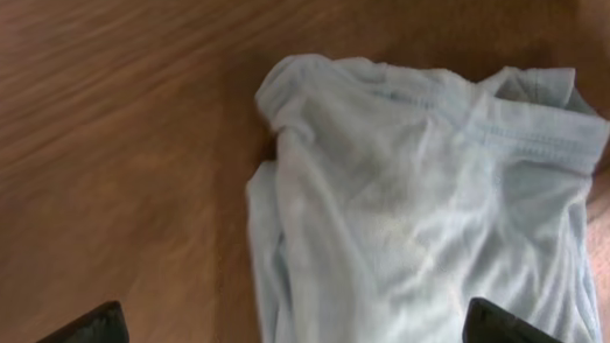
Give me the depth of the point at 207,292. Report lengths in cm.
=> Approximately 16.4 centimetres.
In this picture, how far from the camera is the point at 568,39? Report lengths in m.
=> Approximately 0.224 metres.
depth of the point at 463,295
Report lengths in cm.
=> Approximately 18.6 centimetres.
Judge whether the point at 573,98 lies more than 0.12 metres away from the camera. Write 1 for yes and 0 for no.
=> 1
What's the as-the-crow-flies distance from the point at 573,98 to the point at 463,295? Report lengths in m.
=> Approximately 0.129 metres.
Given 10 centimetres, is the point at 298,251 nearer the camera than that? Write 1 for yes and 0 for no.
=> 0
